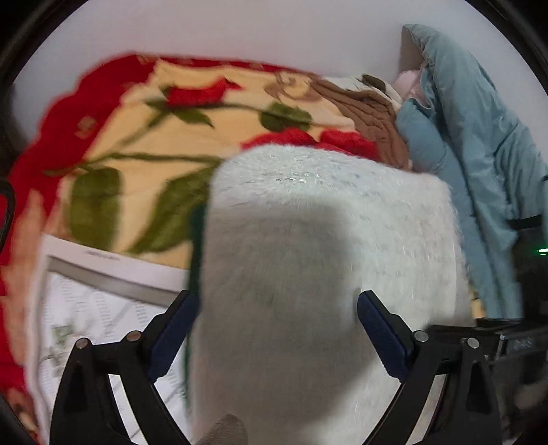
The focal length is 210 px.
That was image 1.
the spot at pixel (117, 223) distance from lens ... 25.3 cm
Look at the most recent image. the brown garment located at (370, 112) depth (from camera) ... 53.9 cm
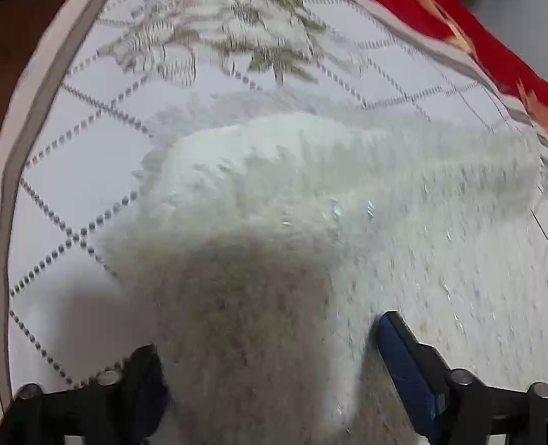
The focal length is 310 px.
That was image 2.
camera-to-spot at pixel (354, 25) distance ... 22.4 cm
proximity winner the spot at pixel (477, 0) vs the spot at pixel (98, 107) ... The spot at pixel (98, 107)
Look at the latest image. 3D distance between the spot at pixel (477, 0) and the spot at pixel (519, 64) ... 140.1 cm
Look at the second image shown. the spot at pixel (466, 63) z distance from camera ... 30.5 cm
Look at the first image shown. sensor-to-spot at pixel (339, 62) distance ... 60.9 cm
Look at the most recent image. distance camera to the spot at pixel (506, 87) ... 38.3 cm
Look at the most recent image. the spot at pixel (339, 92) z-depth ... 18.3 cm
